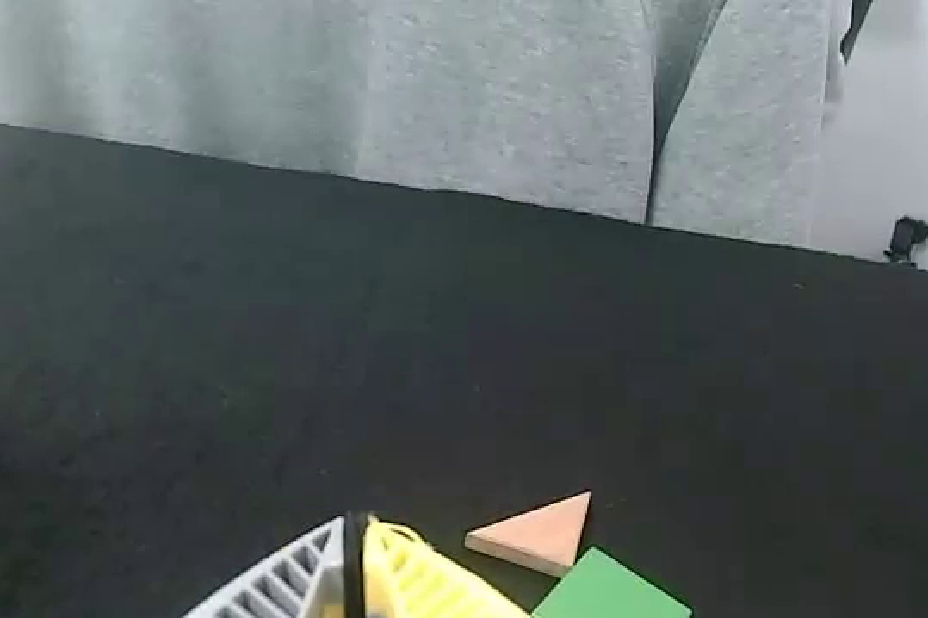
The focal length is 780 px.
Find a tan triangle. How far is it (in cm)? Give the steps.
Position in the image: (539, 532)
Edge pixels: (525, 513), (546, 574)
Apparent size = sqrt((546 - 525)**2 + (574 - 513)**2) = 65 px
Actual size ~ 2.0 cm
Distance from the camera = focal length * actual size / apparent size = 780 * 2.0 / 65 = 24.0 cm
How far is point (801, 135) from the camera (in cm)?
40.3
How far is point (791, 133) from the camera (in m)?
0.402
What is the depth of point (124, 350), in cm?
30.8
